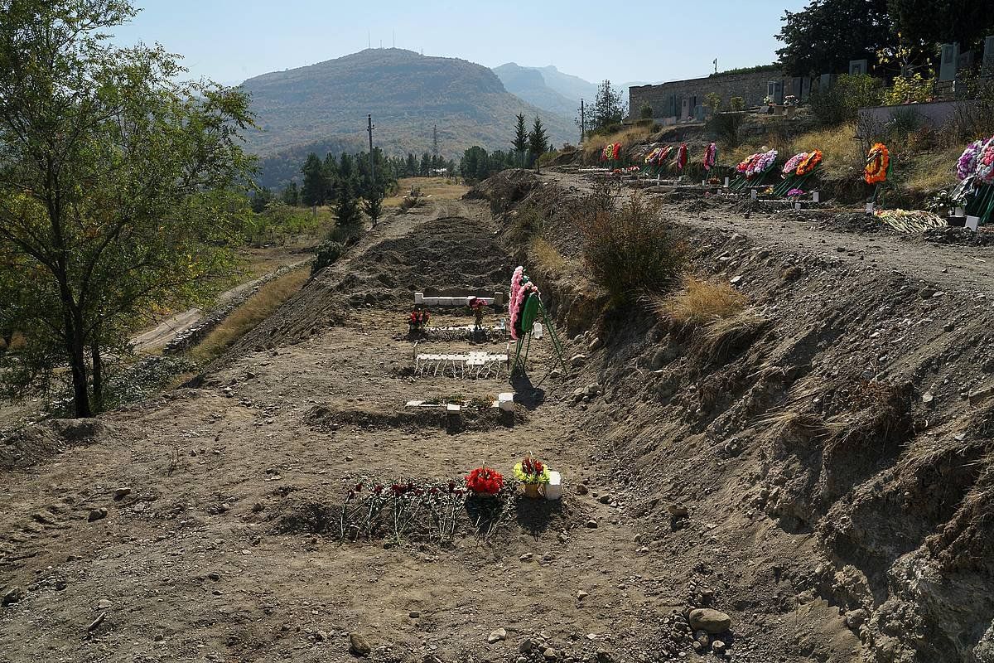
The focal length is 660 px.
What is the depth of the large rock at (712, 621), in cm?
427.0
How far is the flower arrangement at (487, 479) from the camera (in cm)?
617.2
